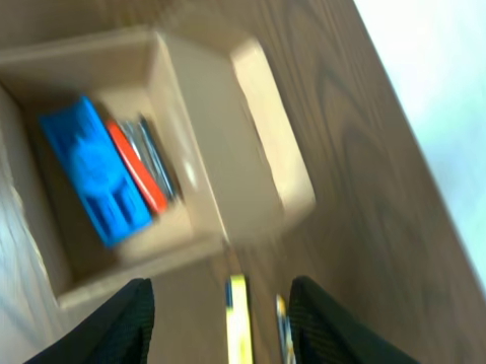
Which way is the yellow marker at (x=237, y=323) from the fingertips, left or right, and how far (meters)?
Right: 0.019m.

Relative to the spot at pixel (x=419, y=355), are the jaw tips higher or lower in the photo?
Higher.

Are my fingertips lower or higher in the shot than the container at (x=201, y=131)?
Lower.

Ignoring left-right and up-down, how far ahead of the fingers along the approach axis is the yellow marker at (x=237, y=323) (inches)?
7.2in.

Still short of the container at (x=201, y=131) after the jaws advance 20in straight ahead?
Nope.

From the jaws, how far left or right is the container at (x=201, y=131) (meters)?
Left: 0.017m.

